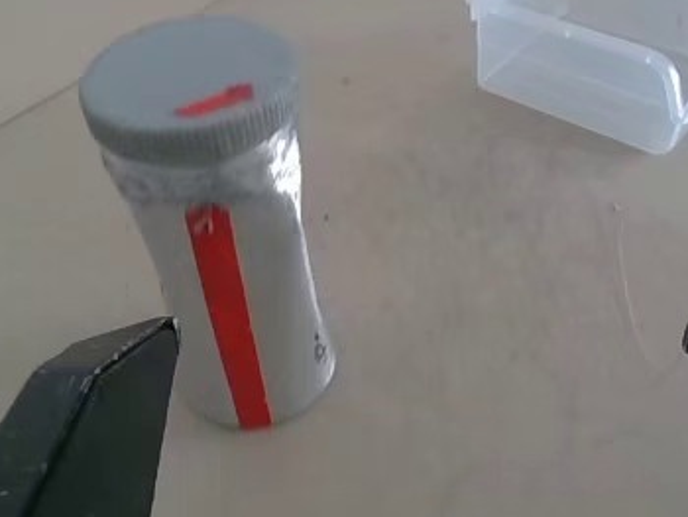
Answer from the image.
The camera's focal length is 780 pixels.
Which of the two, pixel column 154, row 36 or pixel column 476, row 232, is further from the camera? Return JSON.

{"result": "pixel column 476, row 232"}

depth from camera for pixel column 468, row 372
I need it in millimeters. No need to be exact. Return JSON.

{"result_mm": 241}

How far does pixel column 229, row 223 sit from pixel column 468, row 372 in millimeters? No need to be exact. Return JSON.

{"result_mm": 98}

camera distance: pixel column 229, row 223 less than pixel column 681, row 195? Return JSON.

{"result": true}

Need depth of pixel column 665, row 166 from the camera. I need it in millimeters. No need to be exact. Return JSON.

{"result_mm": 305}

